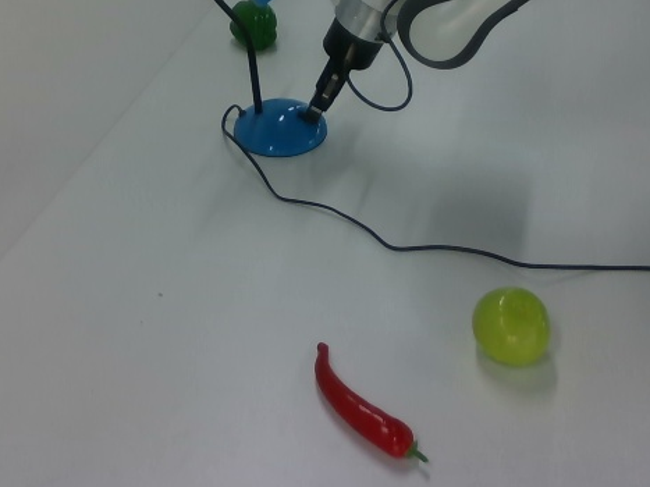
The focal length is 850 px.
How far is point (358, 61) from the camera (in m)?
1.122
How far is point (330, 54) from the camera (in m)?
1.129
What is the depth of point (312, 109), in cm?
121.2
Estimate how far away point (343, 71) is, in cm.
113.3
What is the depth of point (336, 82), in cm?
114.4
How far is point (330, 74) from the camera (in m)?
1.137
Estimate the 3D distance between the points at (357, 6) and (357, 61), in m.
0.084
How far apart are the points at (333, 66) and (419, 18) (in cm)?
20.2
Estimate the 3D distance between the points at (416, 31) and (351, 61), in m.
0.173
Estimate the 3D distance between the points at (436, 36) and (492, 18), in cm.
6.3
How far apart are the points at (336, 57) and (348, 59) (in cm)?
1.7
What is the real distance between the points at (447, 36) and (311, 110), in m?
0.309
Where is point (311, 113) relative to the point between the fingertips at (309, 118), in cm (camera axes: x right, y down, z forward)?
0.1, -0.7, -2.3
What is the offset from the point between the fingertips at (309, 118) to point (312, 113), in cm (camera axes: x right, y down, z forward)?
0.3, -0.7, -2.4
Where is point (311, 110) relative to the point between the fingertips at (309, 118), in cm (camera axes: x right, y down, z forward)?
0.1, -1.1, -2.6
